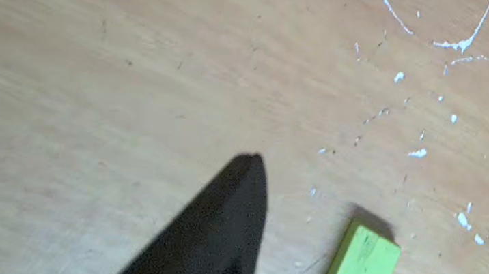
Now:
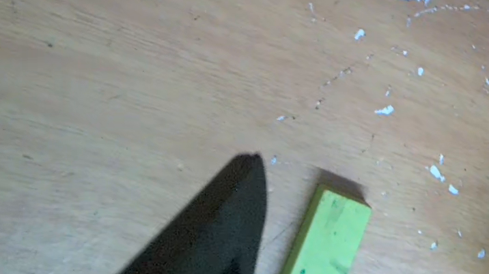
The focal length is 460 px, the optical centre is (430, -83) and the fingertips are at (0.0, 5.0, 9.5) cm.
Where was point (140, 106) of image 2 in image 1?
[200, 127]
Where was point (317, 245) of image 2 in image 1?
out of view
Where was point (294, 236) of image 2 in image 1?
[326, 268]
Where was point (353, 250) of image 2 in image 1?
out of view
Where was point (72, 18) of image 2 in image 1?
[150, 40]
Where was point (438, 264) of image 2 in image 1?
out of view
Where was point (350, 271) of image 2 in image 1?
out of view
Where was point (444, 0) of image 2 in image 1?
[479, 50]
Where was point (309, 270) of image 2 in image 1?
out of view
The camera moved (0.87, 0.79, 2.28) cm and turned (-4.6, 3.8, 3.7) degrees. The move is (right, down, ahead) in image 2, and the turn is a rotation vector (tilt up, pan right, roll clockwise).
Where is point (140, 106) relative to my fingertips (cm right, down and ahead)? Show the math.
Match in image 1: (200, 127)
Lens distortion: small
With the camera's turn undone = (200, 127) rotated by (4.6, -3.8, -3.7) degrees = (182, 105)
Parallax in x = 182 - 140 = 42 px
Pixels from centre = 182 - 430 = -248 px
Depth = (focal length * move right - pixels from centre * move ahead) / parallax = (460 * 0.87 - (-248) * 2.28) / 42 = (400.2 - (-565.44)) / 42 = 965.64 / 42 = 23.0 cm
Right of the camera ≈ -14.6 cm
Down from the camera ≈ 8.9 cm
From the fingertips = (right, down, depth) - fingertips = (-14.6, 8.9, 23.0) - (0.0, 5.0, 9.5) = (-14.6, 3.9, 13.5) cm
Is that point where the fingertips would close? no
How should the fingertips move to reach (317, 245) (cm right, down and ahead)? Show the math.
Match in image 1: out of view, so can't triangulate
Depth ≈ 23.6 cm
Right of the camera ≈ -5.9 cm
Down from the camera ≈ 15.8 cm
From the fingertips = (right, down, depth) - fingertips = (-5.9, 15.8, 23.6) - (0.0, 5.0, 9.5) = (-5.9, 10.8, 14.1) cm
Is that point where the fingertips would close? no
